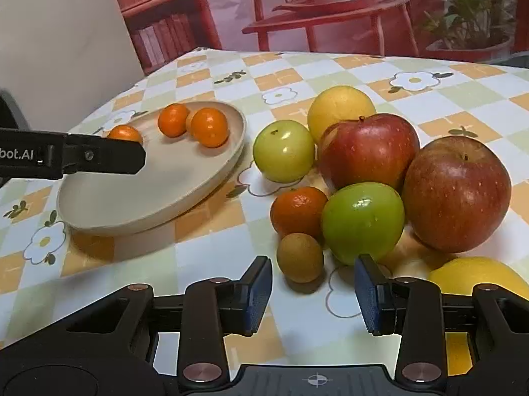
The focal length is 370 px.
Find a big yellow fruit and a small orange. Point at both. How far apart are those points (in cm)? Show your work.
Big yellow fruit: pixel (334, 105), depth ~ 27.3 cm
Small orange: pixel (173, 117), depth ~ 36.5 cm
Gap across the image ~ 16.1 cm
Depth gap = 36.5 - 27.3 = 9.2 cm
Total distance = sqrt(gap across the image**2 + depth gap**2) = sqrt(16.1**2 + 9.2**2) = 18.5 cm
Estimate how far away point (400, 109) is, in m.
0.35
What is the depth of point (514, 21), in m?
1.01
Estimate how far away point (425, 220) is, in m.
0.19
